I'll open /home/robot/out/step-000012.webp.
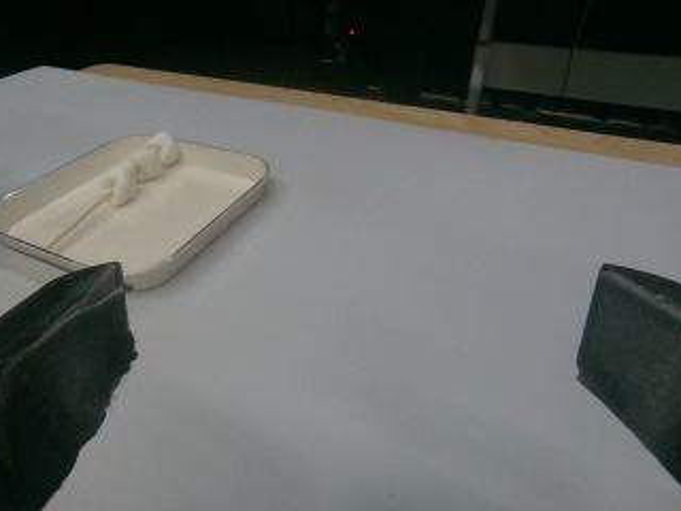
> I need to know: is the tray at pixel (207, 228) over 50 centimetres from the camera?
No
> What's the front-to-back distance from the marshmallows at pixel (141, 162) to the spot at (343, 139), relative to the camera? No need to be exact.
Approximately 6 centimetres
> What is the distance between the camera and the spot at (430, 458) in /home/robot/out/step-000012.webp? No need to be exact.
Approximately 18 centimetres
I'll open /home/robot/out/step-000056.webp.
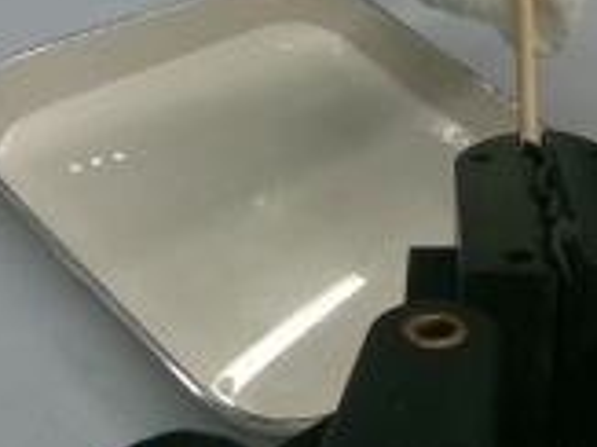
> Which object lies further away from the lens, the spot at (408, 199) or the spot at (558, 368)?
The spot at (408, 199)
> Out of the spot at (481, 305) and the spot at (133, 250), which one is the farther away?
The spot at (133, 250)
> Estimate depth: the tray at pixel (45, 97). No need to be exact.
Approximately 26 centimetres
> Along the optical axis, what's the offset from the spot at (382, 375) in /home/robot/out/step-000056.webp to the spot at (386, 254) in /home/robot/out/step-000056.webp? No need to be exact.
Approximately 18 centimetres
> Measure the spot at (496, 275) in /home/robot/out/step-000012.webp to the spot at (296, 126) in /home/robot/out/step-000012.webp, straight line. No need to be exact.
Approximately 25 centimetres
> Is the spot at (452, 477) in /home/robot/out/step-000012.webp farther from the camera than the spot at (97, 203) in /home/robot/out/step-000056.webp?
No
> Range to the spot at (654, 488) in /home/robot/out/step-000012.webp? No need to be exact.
Approximately 17 centimetres
